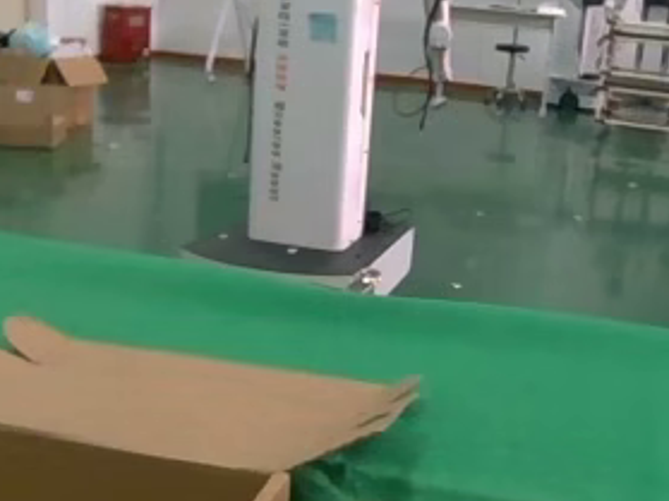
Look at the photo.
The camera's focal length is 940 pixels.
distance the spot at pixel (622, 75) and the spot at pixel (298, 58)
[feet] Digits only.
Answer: 13.4
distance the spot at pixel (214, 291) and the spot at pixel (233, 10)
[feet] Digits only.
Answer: 21.4
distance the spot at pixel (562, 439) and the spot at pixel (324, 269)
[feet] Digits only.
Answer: 6.4
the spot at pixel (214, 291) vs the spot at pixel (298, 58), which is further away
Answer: spot at pixel (298, 58)
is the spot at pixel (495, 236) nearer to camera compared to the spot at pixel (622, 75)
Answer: yep
